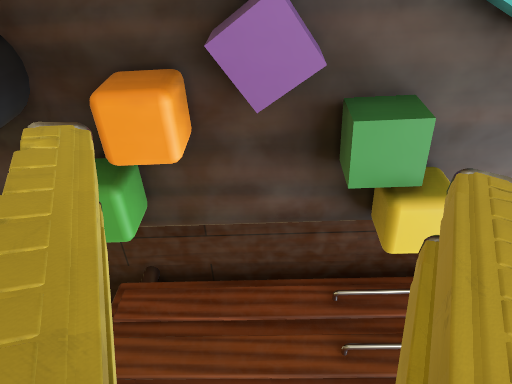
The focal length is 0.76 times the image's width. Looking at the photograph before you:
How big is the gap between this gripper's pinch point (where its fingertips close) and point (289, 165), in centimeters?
18.6

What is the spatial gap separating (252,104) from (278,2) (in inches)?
2.45

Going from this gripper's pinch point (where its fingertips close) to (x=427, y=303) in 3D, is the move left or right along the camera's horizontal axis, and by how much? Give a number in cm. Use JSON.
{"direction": "right", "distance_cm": 4.9}

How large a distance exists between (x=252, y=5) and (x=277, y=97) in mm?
56

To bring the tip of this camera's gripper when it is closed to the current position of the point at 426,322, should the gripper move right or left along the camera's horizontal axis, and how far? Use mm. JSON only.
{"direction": "right", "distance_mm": 46}

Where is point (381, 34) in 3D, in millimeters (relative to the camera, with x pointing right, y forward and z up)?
(86, 270, 108)

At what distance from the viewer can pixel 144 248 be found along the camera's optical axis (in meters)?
1.359

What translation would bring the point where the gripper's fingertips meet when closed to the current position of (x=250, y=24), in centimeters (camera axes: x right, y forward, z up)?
(-0.8, 8.2, 9.9)

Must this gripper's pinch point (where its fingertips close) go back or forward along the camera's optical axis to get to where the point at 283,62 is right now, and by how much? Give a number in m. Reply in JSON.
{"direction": "forward", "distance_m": 0.093}

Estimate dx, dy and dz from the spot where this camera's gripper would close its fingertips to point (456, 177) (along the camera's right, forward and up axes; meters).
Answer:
(0.062, -0.015, 0.006)

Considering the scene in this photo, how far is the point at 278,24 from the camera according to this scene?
0.228 metres

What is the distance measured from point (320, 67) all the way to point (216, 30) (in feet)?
0.236

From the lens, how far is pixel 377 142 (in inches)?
10.57

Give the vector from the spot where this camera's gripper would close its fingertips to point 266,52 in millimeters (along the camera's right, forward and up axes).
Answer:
(2, 90, 85)

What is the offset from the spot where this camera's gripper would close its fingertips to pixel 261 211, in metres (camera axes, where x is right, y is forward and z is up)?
(0.000, 0.211, -0.016)

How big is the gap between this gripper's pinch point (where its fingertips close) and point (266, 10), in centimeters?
13.0

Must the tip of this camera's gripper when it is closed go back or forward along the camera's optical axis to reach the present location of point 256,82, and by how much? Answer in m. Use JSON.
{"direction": "forward", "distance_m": 0.101}

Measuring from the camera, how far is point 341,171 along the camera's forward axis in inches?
13.06

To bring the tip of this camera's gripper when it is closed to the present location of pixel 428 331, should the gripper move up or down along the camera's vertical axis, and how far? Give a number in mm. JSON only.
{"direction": "down", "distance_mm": 39}

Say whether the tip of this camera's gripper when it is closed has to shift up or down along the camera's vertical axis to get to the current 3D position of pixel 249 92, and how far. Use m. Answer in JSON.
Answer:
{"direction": "up", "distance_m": 0.065}
